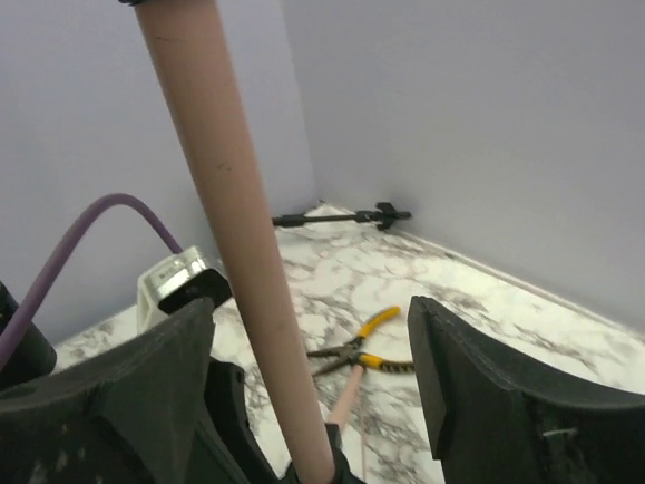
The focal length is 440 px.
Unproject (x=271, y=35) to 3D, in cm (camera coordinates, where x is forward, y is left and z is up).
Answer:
(79.3, 9.2, 37.2)

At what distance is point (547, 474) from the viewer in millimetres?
61

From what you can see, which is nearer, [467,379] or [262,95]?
[467,379]

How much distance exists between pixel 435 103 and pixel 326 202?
0.39m

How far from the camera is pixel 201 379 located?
0.13 meters

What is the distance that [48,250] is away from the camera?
0.67 meters

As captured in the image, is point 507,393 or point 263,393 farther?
point 263,393

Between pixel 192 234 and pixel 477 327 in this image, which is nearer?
pixel 477 327

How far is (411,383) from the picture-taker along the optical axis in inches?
20.28

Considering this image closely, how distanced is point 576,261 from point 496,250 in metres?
0.12

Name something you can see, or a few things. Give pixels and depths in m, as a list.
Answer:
- pole [235,238]: 0.127 m

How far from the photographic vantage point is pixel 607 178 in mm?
489

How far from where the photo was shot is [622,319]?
541mm

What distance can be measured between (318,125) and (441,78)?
1.032 ft

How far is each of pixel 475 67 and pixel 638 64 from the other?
188mm

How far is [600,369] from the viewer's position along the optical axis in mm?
487

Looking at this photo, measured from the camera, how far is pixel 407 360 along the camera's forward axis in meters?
0.54

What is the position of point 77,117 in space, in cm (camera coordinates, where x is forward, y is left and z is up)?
(63.9, 35.5, 18.0)
